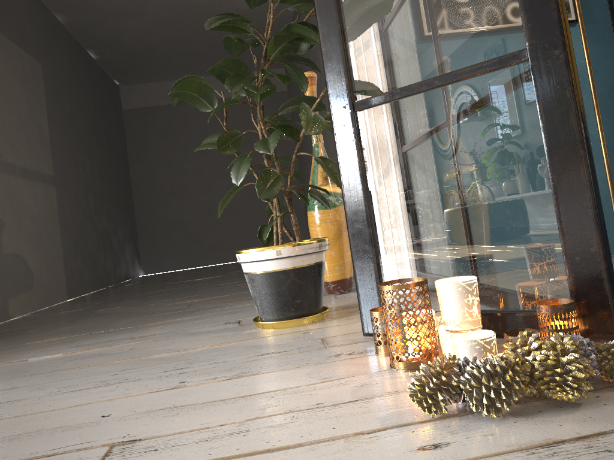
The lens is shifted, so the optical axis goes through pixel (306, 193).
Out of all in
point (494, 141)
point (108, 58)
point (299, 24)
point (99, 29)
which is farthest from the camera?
point (108, 58)

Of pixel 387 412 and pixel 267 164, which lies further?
pixel 267 164

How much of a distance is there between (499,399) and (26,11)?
537cm

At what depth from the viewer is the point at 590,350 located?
2.92 feet

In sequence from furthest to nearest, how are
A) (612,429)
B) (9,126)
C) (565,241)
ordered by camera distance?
(9,126), (565,241), (612,429)

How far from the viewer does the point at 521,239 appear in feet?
4.06

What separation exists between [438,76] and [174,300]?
8.58ft

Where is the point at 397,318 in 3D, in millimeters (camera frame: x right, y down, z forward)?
(213, 293, 1244)

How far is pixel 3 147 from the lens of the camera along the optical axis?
13.3 ft

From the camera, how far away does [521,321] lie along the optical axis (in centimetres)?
123

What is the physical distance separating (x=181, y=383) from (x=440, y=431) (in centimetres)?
73

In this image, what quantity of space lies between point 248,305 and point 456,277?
1.77m

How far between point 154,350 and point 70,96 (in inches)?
190

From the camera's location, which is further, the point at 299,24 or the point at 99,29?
the point at 99,29

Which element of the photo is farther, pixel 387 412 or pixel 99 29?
pixel 99 29

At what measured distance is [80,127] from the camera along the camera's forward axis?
604 cm

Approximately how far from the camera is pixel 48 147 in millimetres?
4978

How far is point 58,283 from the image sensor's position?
477 centimetres

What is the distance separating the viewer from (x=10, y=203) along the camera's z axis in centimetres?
404

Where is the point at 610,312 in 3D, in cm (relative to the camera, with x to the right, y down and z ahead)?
(64, 25, 112)

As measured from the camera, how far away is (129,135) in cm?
834

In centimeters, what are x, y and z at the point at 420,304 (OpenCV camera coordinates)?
(26, 26, 123)

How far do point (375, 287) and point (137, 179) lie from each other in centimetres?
740
